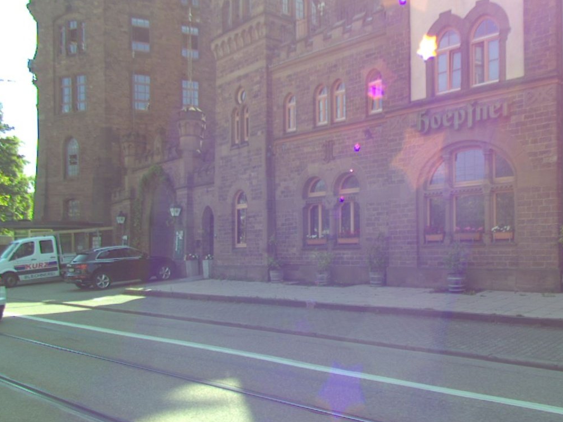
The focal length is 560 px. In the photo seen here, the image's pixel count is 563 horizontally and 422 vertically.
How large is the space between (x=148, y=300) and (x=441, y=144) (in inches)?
402

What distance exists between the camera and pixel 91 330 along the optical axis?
37.3 feet

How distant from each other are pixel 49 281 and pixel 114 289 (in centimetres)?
974

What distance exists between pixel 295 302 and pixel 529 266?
601 cm

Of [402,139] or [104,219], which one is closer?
[402,139]

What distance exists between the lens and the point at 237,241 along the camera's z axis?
22.5 meters

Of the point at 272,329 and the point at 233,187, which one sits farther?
the point at 233,187

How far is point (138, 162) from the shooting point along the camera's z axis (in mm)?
30682

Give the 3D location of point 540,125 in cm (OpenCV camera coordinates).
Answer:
(644, -208, 1360)

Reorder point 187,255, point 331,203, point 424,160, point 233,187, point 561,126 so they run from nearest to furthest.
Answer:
point 561,126
point 424,160
point 331,203
point 233,187
point 187,255

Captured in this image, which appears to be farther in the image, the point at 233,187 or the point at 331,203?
the point at 233,187

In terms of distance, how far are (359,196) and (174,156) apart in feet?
40.3

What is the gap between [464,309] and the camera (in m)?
11.4

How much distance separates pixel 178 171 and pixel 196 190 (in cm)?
217

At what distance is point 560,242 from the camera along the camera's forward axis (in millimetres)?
13155

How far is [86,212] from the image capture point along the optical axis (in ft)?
114

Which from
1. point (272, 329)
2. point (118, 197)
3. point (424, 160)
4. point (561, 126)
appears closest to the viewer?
point (272, 329)

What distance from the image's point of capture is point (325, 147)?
19163 millimetres

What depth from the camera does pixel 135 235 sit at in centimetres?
3030

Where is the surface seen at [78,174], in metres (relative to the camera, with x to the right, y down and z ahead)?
(-12.27, -2.13, 34.97)

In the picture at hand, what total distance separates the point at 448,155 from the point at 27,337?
11.3 meters

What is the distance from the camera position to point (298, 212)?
65.6 feet

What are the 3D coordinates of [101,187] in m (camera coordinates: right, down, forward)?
(-10.61, -1.31, 33.98)
